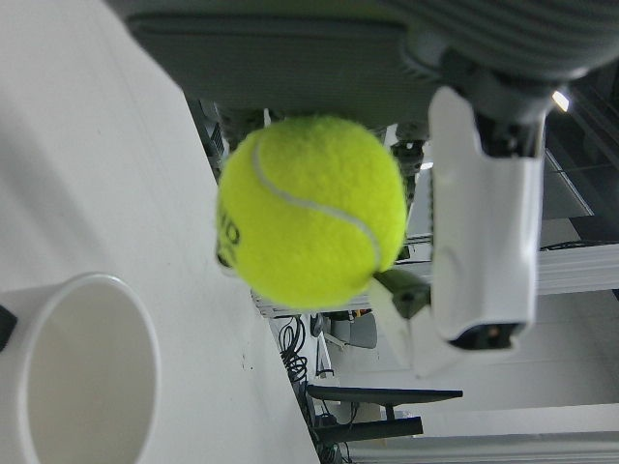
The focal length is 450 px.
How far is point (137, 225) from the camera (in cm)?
39.3
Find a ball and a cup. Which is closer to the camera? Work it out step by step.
Ball: pixel (312, 205), depth ≈ 10.4 cm
Cup: pixel (80, 353), depth ≈ 23.8 cm
Compare the depths: 10.4 < 23.8
Closer to the camera: ball
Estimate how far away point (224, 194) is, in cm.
11.3
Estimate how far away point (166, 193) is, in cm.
45.3
